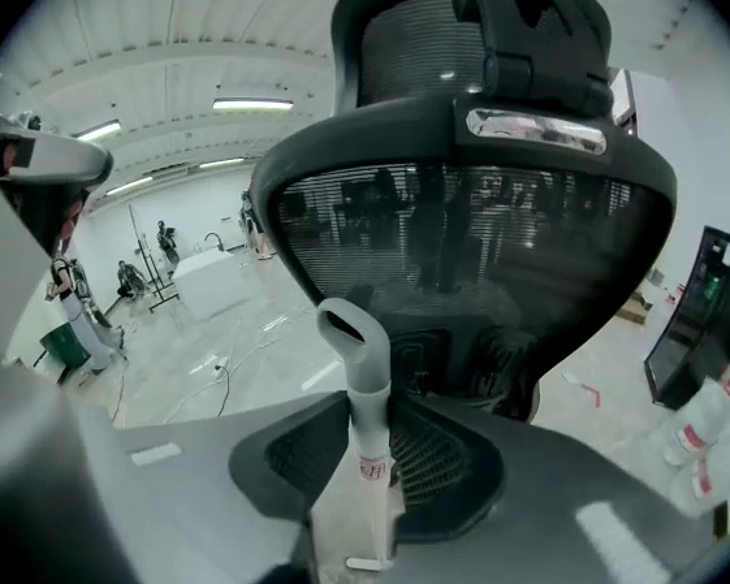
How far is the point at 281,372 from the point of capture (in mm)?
1227

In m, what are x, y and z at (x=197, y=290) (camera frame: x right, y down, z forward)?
(-1.916, -0.024, 1.873)

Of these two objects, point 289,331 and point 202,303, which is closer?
point 289,331

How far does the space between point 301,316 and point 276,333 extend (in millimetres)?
286

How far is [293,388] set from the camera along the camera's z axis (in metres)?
1.108

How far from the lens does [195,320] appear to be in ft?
6.407

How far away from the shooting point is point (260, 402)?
1019mm

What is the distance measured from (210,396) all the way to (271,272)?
7.812 feet

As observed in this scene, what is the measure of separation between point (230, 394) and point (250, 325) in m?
0.819

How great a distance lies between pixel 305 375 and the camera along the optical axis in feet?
3.922

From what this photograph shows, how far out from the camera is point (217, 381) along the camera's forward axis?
116.6cm

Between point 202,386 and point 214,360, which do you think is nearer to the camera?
point 202,386

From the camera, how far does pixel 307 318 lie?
5.885ft

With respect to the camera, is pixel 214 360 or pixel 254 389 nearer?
pixel 254 389

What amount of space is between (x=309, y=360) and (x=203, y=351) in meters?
1.093

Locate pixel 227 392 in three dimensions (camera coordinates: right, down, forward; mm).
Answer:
(-936, 666, 1089)

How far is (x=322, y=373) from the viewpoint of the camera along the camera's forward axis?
119.3 cm
